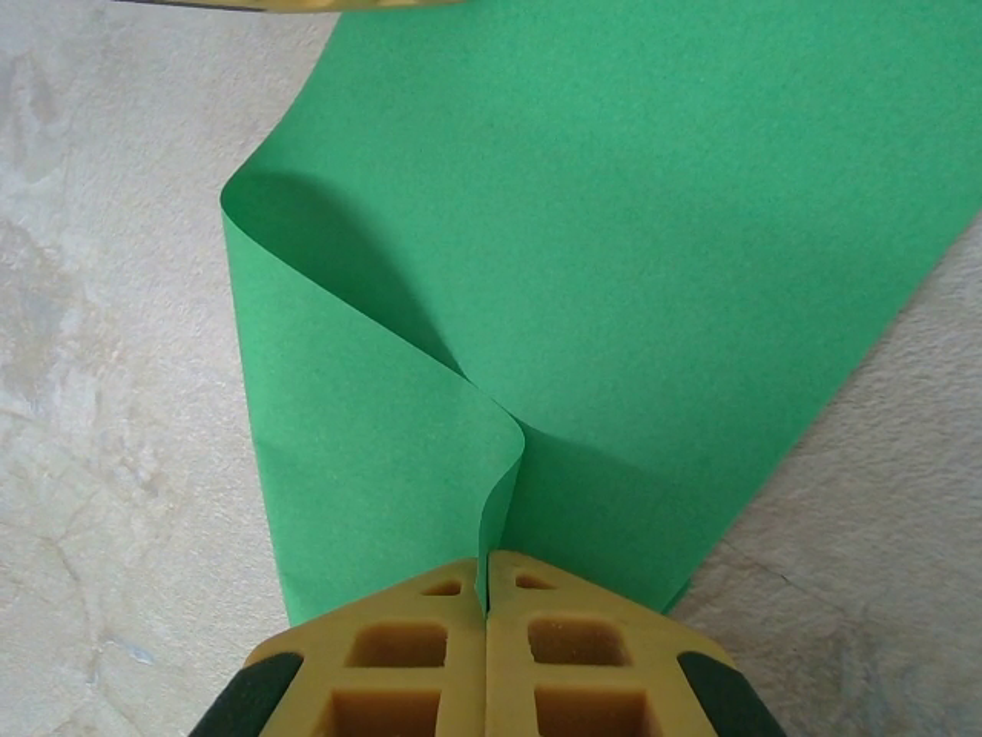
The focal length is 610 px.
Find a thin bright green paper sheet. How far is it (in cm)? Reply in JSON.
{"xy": [625, 226], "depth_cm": 8.4}
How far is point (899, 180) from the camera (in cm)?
6.9
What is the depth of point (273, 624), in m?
0.119
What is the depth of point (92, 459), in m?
0.146
